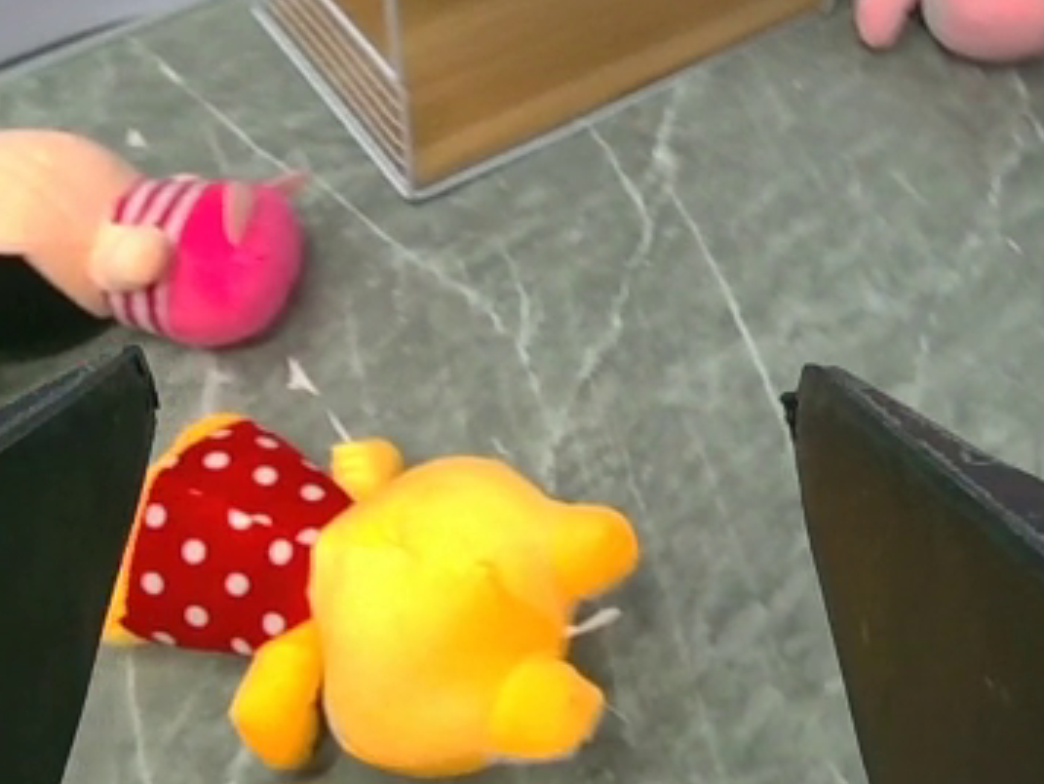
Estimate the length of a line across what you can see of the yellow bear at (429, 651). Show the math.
True span ≈ 10.9 cm
Edge pixels: (403, 772), (473, 458)
Span in pixels = √((473 - 403)² + (772 - 458)²) = 322 px
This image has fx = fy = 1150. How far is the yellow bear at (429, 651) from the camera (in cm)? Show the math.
Depth = focal length × true span / span in pixels = 1150 × 10.9 / 322 = 38.9 cm
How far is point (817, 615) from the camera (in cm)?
45.9
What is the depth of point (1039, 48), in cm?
64.9
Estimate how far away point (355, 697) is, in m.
0.382
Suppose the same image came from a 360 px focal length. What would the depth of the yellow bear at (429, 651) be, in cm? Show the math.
Depth = focal length × true span / span in pixels = 360 × 10.9 / 322 = 12.2 cm
